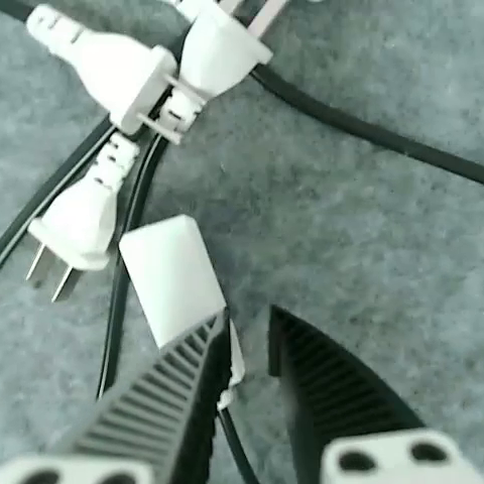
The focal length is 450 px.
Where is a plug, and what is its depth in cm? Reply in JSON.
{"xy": [74, 232], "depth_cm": 13.4}
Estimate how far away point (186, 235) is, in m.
0.13
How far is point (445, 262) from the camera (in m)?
0.15
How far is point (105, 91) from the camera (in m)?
0.12
